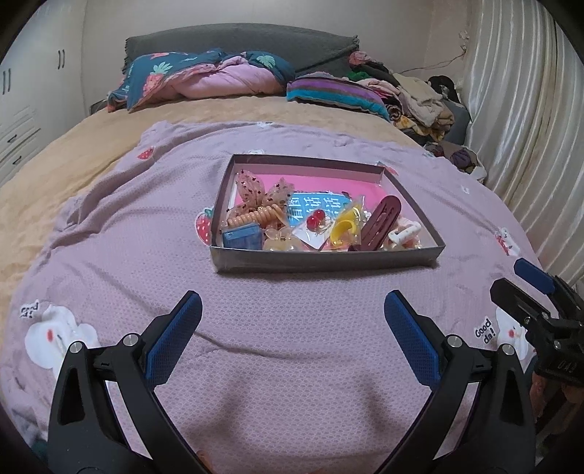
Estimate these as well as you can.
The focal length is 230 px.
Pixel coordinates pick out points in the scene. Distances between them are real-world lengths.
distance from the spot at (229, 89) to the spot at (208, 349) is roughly 124.3 cm
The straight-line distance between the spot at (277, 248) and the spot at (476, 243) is 38.6 cm.
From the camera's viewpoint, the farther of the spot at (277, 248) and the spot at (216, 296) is the spot at (277, 248).
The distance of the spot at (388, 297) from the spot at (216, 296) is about 16.5 cm.
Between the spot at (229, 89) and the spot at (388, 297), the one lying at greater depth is the spot at (229, 89).
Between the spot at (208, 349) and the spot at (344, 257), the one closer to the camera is the spot at (208, 349).
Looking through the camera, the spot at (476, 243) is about 32.9 cm away.
